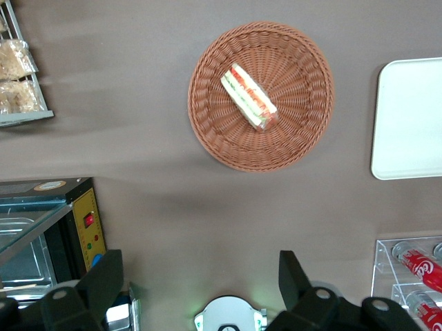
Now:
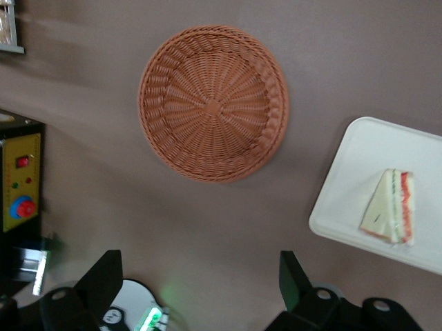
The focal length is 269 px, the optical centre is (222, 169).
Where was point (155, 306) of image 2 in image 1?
[254, 312]
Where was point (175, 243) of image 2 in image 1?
[255, 243]
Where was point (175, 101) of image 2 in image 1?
[219, 107]
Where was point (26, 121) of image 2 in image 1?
[78, 180]
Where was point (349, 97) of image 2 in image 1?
[372, 50]
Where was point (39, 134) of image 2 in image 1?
[91, 189]
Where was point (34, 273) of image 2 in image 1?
[129, 328]
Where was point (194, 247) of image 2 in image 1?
[274, 238]
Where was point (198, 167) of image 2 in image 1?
[262, 159]
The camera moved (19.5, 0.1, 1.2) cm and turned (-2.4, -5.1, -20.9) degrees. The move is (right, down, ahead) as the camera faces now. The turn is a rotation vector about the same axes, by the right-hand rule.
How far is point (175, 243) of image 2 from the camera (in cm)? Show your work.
Match in image 1: (255, 243)
Lens distortion: small
With the camera's turn undone = (255, 243) rotated by (2.4, 5.1, 20.9) degrees = (252, 243)
Shift in x = 252 − 175 = 77 px
Pixels from centre = 252 − 222 = 30 px
Depth = (focal length × move right − pixels from centre × move ahead) ÷ shift = (269 × 19.5 − 30 × 1.2) ÷ 77 = (5245.5 − 36) ÷ 77 = 5209.5 ÷ 77 = 67.7 cm
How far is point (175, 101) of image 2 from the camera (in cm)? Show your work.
Match in image 1: (219, 107)
Lens distortion: small
With the camera's turn undone = (219, 107) rotated by (2.4, 5.1, 20.9) degrees = (267, 102)
Shift in x = 267 − 175 = 92 px
Pixels from centre = 267 − 222 = 45 px
Depth = (focal length × move right − pixels from centre × move ahead) ÷ shift = (269 × 19.5 − 45 × 1.2) ÷ 92 = (5245.5 − 54) ÷ 92 = 5191.5 ÷ 92 = 56.4 cm
